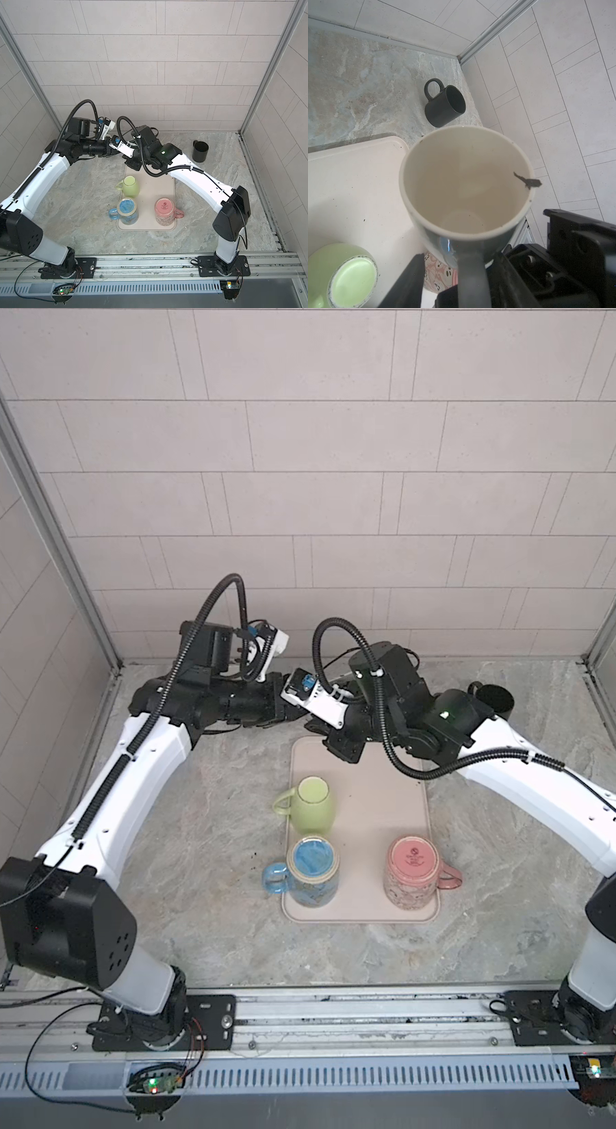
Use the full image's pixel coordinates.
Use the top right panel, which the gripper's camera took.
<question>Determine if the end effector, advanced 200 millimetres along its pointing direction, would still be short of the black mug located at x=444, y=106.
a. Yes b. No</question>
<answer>a</answer>
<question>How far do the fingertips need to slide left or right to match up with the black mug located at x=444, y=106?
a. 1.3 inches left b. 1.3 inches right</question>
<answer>a</answer>
